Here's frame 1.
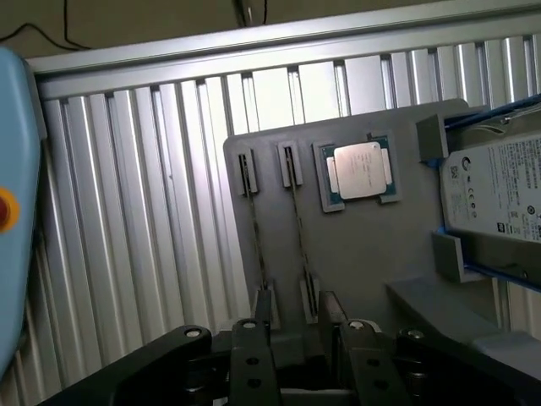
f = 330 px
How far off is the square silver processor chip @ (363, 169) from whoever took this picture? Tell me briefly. Approximately 26.4cm.
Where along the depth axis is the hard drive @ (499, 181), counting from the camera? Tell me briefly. Roughly 20.2cm from the viewpoint.
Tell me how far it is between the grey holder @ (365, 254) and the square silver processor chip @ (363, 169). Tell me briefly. approx 7.2cm
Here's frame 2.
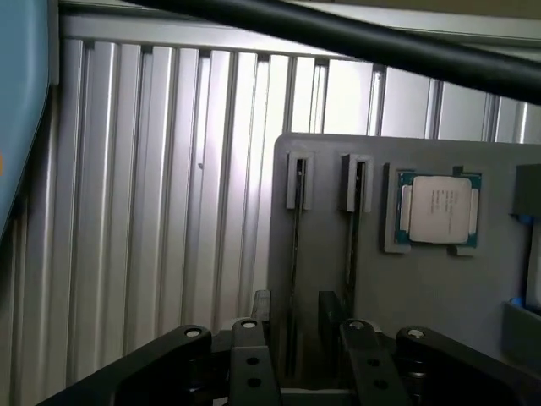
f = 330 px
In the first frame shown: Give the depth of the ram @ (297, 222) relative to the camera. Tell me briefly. It's 28.1cm away.
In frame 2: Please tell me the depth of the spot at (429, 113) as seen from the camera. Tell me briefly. It's 22.7cm away.
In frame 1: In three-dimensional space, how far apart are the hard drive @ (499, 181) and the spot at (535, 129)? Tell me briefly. I'd say 4.1cm.
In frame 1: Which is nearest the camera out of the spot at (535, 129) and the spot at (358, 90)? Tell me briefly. The nearer one is the spot at (535, 129).
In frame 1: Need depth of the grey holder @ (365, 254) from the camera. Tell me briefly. It's about 28.1cm away.
